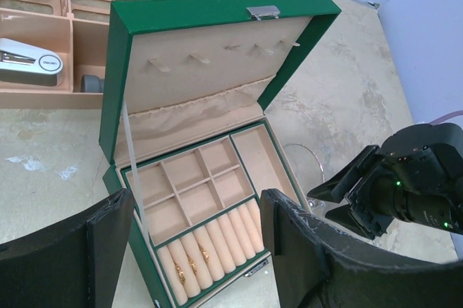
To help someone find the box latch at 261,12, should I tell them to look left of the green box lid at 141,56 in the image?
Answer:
no
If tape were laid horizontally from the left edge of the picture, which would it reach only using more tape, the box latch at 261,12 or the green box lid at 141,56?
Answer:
the box latch
